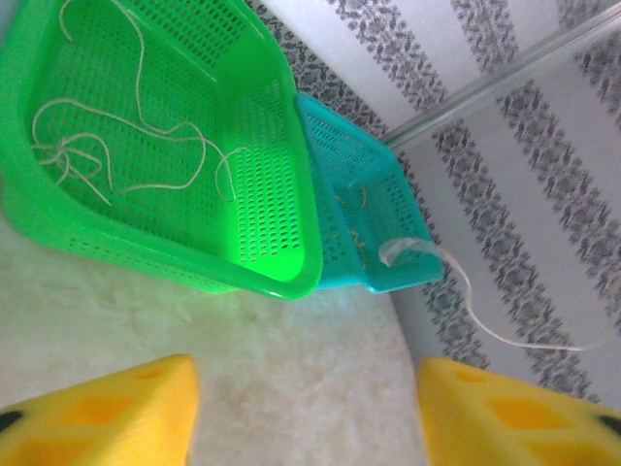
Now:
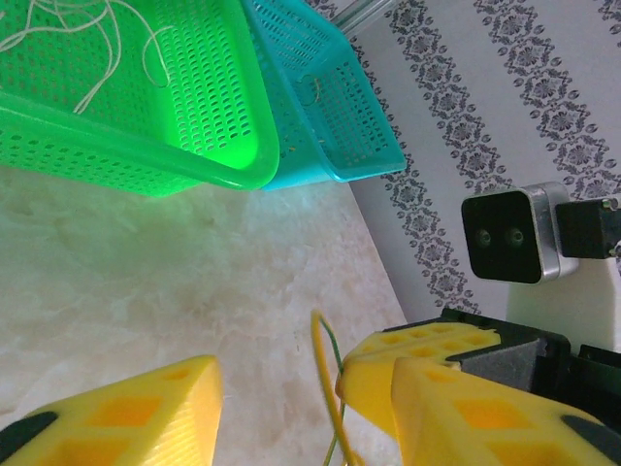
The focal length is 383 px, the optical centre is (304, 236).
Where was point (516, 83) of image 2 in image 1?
[556, 207]
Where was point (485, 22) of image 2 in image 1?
[525, 151]
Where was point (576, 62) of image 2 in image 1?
[616, 195]
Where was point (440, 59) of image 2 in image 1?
[481, 178]
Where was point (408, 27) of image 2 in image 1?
[452, 148]
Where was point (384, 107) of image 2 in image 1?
[426, 216]
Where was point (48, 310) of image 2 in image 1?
hidden
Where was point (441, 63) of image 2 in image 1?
[483, 182]
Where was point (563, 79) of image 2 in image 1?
[603, 207]
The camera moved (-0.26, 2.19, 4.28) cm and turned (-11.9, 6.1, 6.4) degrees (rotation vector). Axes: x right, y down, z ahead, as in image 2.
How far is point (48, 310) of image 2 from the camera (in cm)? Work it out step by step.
In image 1: hidden, so can't triangulate
Depth ≈ 21.7 cm
